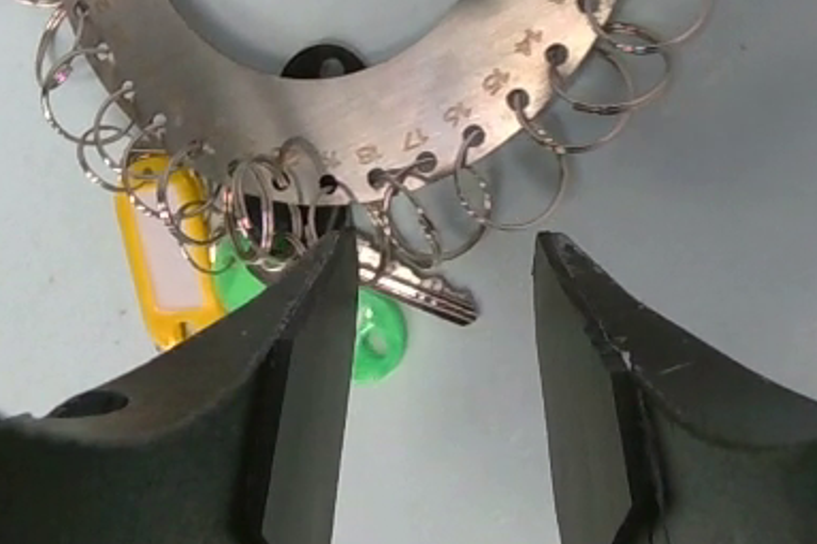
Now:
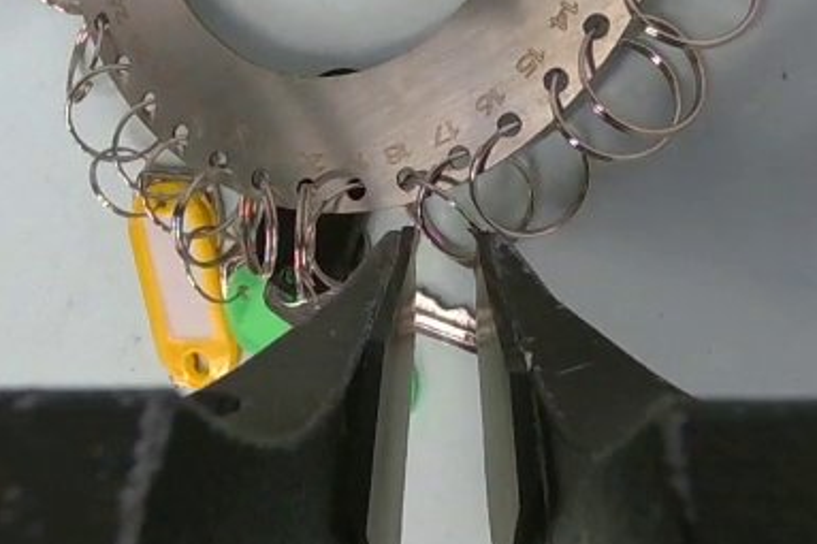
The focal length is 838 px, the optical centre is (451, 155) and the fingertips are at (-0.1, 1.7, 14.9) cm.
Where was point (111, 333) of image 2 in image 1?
[95, 308]
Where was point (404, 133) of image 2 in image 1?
[376, 136]
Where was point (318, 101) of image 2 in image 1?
[297, 100]
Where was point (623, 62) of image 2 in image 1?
[593, 64]
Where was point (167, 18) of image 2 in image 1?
[148, 8]
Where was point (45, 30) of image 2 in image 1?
[19, 18]
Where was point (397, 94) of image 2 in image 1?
[372, 100]
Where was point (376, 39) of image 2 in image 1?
[356, 40]
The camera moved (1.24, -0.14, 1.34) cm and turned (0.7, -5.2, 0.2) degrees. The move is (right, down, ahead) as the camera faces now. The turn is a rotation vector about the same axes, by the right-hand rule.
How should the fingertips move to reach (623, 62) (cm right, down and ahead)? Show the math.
In image 1: (593, 64)
Lens distortion: small
With the camera's turn undone = (593, 64) rotated by (-0.7, 5.2, -0.2) degrees = (672, 72)
Shift in x = 672 - 623 = 49 px
Pixels from centre = 672 - 451 = 221 px
Depth = (focal length * move right - pixels from centre * move ahead) / shift = (838 * 1.24 - 221 * 1.34) / 49 = (1039.12 - 296.14) / 49 = 742.98 / 49 = 15.2 cm
Right of the camera = (x - centre x) * depth / focal length = (623 - 451) * 15.2 / 838 = 3.1 cm
Down from the camera = (y - centre y) * depth / focal length = (62 - 155) * 15.2 / 838 = -1.7 cm
Offset = (right, down, depth) - fingertips = (3.1, -1.7, 15.2) - (-0.1, 1.7, 14.9) = (3.2, -3.4, 0.3) cm
Between the fingers? no
